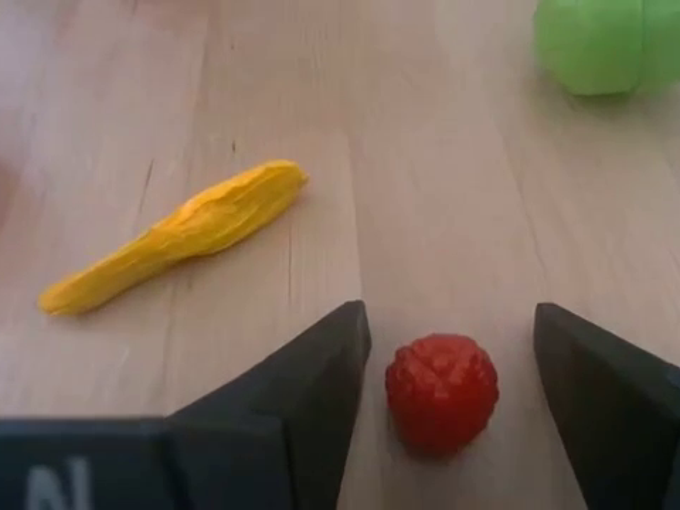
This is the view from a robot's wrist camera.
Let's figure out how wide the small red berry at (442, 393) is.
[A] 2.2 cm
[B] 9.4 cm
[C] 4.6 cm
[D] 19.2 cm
[A] 2.2 cm
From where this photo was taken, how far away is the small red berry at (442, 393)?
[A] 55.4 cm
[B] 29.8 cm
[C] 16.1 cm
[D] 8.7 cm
[D] 8.7 cm
